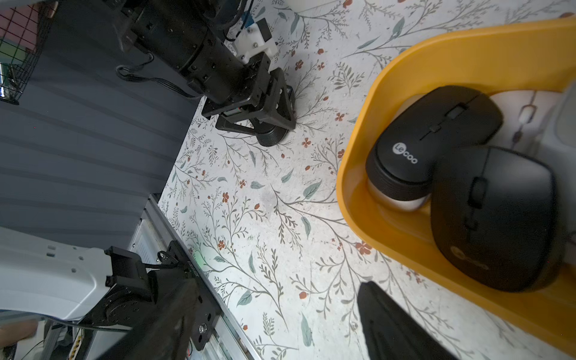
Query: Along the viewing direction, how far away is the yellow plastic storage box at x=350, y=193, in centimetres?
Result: 18.6 cm
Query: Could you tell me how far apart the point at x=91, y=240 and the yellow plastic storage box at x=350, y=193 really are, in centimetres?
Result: 65.2 cm
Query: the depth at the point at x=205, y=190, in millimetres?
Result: 417 mm
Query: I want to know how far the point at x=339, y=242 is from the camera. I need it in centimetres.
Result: 23.3 cm
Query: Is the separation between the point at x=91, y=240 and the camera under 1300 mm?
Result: yes
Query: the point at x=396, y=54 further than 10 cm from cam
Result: yes
